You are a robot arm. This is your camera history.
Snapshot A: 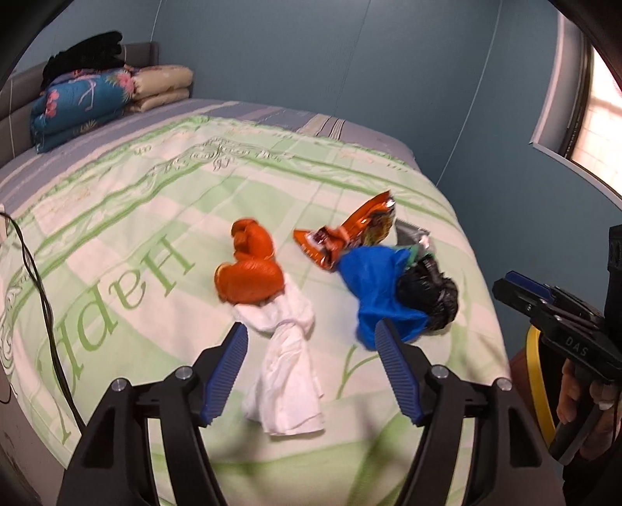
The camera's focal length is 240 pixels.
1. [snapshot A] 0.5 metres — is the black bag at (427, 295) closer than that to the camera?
Yes
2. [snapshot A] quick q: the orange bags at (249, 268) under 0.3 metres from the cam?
Yes
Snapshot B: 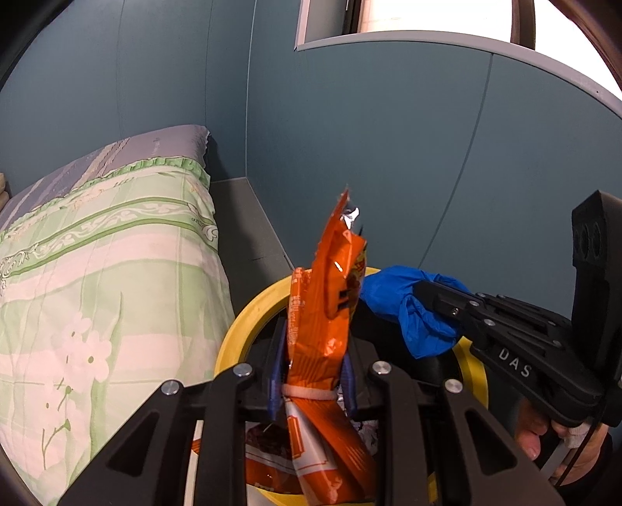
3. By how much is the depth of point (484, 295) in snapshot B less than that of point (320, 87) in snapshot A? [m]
1.158 metres
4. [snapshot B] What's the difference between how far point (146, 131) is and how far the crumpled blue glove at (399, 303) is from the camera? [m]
~0.908 metres
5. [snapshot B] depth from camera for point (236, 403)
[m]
~0.060 metres
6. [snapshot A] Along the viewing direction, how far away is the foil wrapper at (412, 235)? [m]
~0.307 metres
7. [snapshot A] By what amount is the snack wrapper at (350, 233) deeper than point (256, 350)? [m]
~0.111 metres
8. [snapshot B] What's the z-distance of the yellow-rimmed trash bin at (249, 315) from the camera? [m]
~0.214 metres
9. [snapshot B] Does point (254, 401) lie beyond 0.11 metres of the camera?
No
